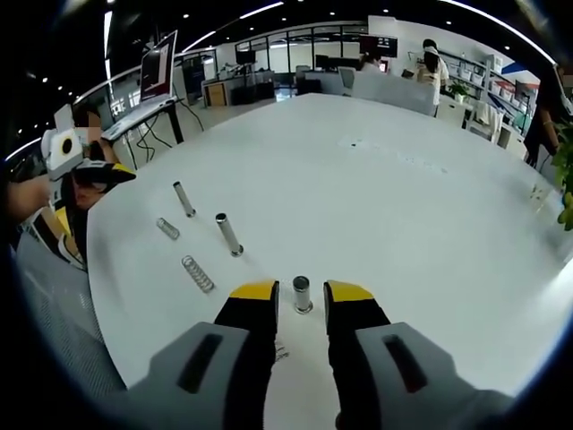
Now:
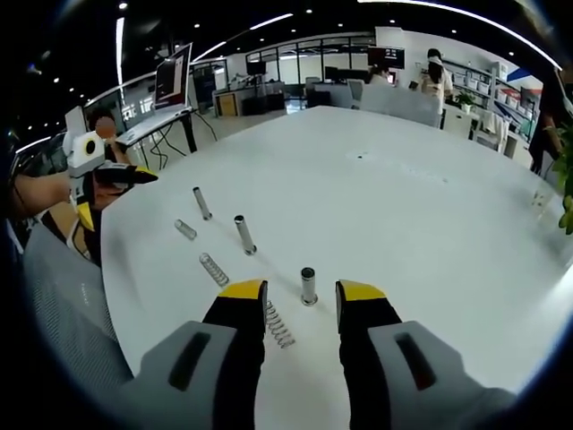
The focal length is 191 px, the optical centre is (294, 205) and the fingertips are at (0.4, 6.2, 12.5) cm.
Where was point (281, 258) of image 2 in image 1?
[269, 259]
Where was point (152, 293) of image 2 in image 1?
[136, 300]
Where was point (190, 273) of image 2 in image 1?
[173, 278]
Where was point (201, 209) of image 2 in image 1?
[184, 205]
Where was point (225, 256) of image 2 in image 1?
[209, 258]
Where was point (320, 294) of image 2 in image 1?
[313, 299]
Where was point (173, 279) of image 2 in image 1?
[156, 285]
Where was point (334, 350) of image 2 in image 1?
[323, 351]
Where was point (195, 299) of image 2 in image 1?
[179, 307]
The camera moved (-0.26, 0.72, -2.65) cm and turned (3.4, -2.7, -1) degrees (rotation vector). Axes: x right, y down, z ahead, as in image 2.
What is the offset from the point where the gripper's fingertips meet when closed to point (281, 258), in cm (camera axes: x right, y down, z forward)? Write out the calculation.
Match in image 1: (269, 259)
Lens distortion: small
Without the rotation = (269, 259) rotated by (-3.4, 2.7, 1) degrees = (277, 271)
Shift in y = 271 - 258 = 13 px
Pixels from centre = 271 - 205 = 66 px
Depth = (focal length · move down - pixels from centre · move ahead) / shift = (191 · 0.72 - 66 · (-2.65)) / 13 = (137.52 - (-174.9)) / 13 = 312.42 / 13 = 24.0 cm
Right of the camera ≈ -1.6 cm
Down from the camera ≈ 6.9 cm
From the fingertips = (right, down, depth) - fingertips = (-1.6, 6.9, 24.0) - (0.4, 6.2, 12.5) = (-2.0, 0.7, 11.5) cm
Between the fingers? no
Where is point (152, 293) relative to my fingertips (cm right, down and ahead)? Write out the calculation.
Match in image 1: (136, 300)
Lens distortion: too large to triangulate
Depth by eye ≈ 18.3 cm
Right of the camera ≈ -19.2 cm
Down from the camera ≈ 11.9 cm
From the fingertips = (right, down, depth) - fingertips = (-19.2, 11.9, 18.3) - (0.4, 6.2, 12.5) = (-19.6, 5.7, 5.8) cm
Between the fingers? no
